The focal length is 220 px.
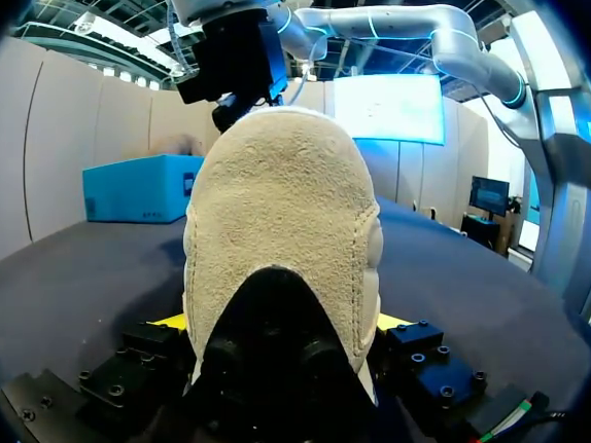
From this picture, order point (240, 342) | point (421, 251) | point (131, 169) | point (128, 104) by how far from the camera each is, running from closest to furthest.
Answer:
point (240, 342) → point (421, 251) → point (131, 169) → point (128, 104)

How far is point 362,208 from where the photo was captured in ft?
0.247

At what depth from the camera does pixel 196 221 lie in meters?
0.074

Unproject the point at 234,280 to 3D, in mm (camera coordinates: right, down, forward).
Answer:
(-20, 20, 69)

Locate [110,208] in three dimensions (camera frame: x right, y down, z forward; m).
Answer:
(-0.433, -0.037, 0.376)

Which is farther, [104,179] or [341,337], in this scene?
[104,179]

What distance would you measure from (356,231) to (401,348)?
0.053m

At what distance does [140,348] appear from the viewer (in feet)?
0.206

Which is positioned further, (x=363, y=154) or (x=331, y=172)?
(x=363, y=154)

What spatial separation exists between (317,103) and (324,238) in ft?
8.045

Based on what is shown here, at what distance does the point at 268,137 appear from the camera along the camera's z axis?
0.072 meters

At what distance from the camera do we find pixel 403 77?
145.8 cm

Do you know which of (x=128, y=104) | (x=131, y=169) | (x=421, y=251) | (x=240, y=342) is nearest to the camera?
(x=240, y=342)

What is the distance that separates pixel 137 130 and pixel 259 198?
100.24 inches

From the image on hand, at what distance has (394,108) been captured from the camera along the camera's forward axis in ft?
5.187

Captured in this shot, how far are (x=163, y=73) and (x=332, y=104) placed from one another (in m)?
4.731

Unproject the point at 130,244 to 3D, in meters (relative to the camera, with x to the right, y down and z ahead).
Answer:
(-0.260, 0.034, 0.271)

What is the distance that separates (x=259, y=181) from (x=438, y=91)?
207.9cm

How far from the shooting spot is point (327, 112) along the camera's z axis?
7.016 feet

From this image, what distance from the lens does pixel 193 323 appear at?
0.070 m

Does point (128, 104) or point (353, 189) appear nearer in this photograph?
point (353, 189)

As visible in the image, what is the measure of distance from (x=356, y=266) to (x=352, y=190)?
2.7 centimetres

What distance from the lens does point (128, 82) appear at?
53.22 inches
